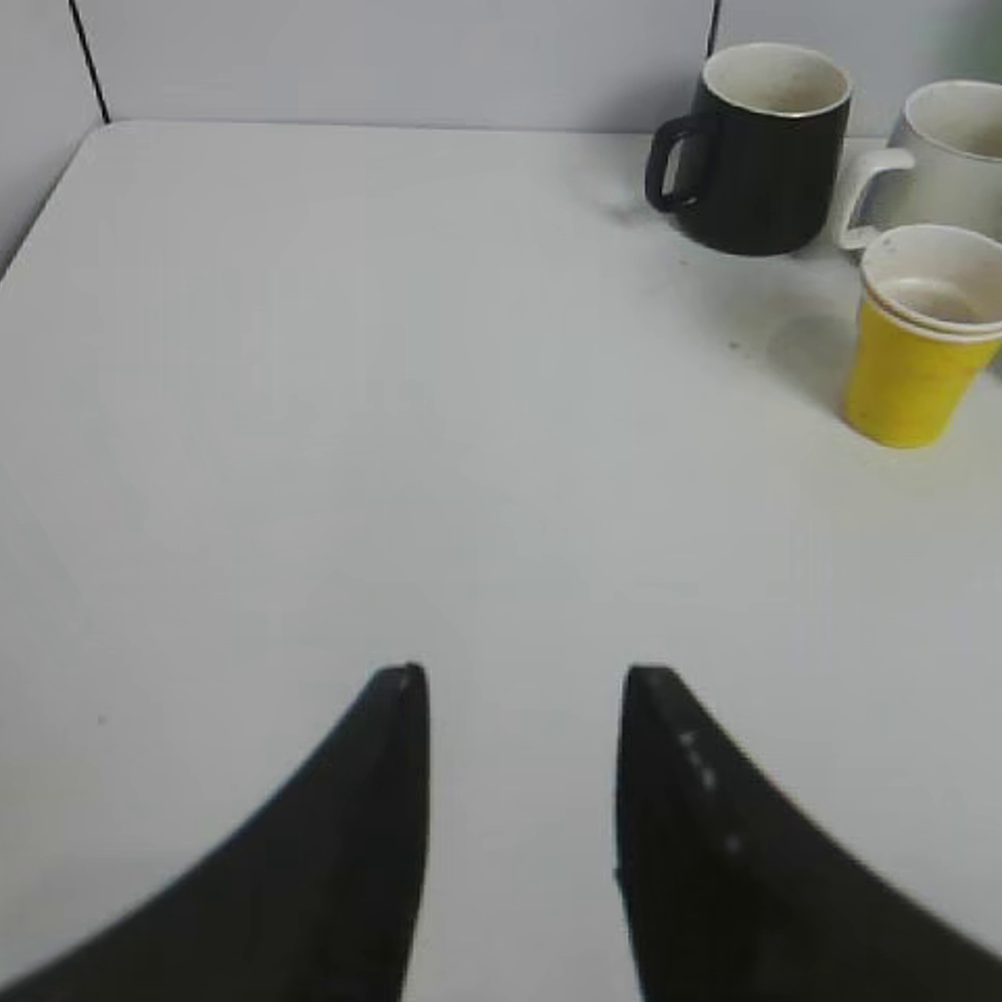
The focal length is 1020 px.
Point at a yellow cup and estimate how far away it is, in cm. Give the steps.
Position in the image: (950, 293)
Edge pixels: (929, 444), (954, 228)
Size in the image = √((954 − 929)² + (444 − 228)²) = 217 px
True size ≈ 9.8 cm
Distance from the camera = focal length × true size ÷ size in the image = 1020 × 9.8 ÷ 217 = 46.1 cm
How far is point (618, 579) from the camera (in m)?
0.434
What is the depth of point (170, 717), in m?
0.388
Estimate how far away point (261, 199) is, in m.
0.616
